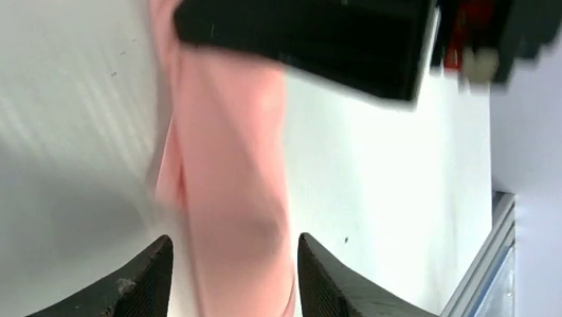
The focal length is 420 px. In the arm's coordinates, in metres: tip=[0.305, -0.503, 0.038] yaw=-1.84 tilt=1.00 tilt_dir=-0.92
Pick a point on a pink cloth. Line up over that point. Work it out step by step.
Pink cloth: pixel (221, 173)
Where the gripper would land: (199, 231)
Offset right in the picture ≈ 0.005 m
Offset up in the picture ≈ 0.023 m
Picture right, in the arm's axes = (cos(yaw), sin(yaw)) = (cos(-1.84), sin(-1.84)) = (-0.266, -0.964)
Picture up, in the arm's axes = (-sin(yaw), cos(yaw)) = (0.964, -0.266)
Move = offset right × picture right + offset up × picture up = 0.005 × (-0.266, -0.964) + 0.023 × (0.964, -0.266) = (0.021, -0.011) m
Goal = tip + move = (0.305, -0.503) + (0.021, -0.011) = (0.326, -0.514) m
Length of the move = √(0.021² + (-0.011)²) = 0.024 m
Already lined up (within 0.02 m)? 0.024 ≥ 0.02, so no
